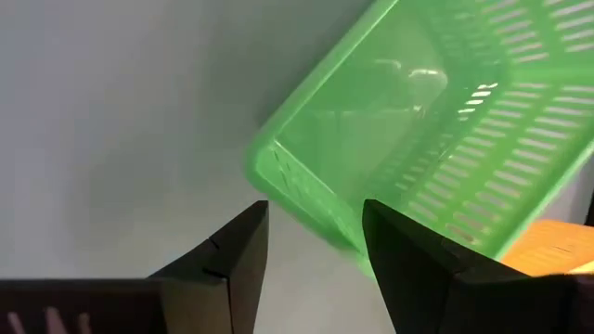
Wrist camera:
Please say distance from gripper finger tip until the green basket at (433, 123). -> Straight-line range from the fingertips to the green basket at (433, 123): 4.2 in.
